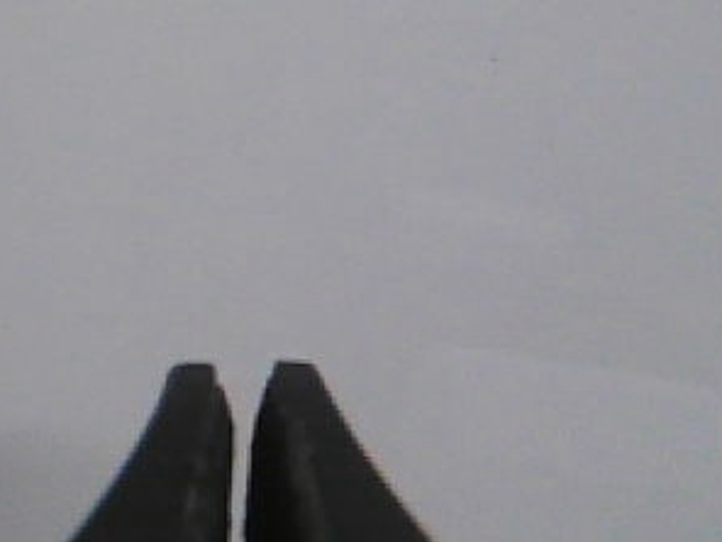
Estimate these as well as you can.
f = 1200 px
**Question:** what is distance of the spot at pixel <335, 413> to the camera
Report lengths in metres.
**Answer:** 0.102 metres

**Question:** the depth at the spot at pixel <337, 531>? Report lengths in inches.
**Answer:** 3.4 inches

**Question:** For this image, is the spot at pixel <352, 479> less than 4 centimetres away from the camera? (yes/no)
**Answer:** no

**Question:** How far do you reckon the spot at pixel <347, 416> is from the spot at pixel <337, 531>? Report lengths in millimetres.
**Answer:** 156 millimetres

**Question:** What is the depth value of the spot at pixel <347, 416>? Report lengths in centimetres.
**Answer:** 24.2 centimetres

